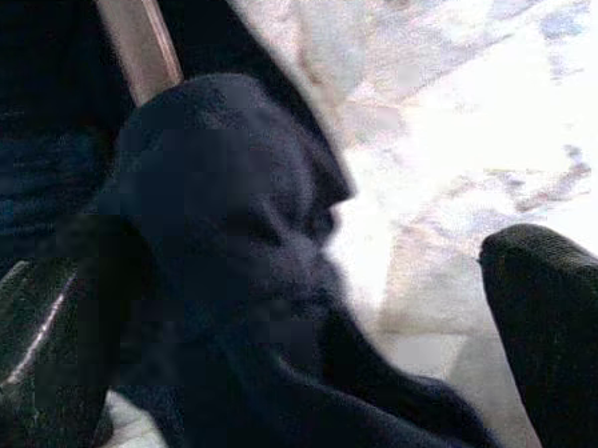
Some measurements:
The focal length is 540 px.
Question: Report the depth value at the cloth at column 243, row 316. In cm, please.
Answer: about 8.3cm

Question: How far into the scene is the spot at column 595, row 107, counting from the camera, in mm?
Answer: about 1083mm

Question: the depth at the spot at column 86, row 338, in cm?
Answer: about 7.0cm

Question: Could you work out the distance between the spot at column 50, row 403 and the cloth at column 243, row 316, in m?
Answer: about 0.030m

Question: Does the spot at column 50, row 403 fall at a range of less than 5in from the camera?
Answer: yes

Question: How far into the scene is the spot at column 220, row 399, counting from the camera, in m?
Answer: about 0.084m

